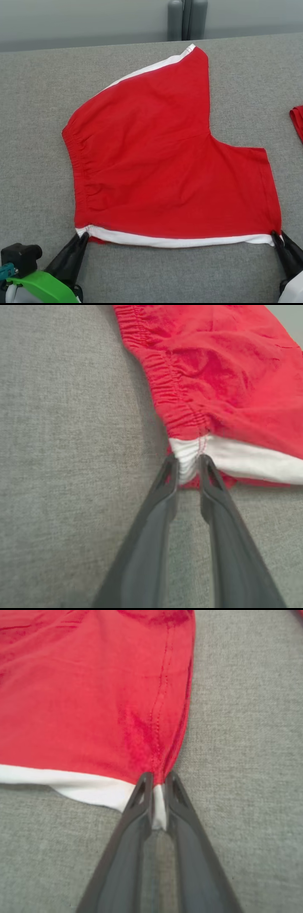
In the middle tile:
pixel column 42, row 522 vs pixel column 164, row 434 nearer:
pixel column 42, row 522
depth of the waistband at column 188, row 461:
0.103 m
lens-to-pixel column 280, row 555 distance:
0.112 m
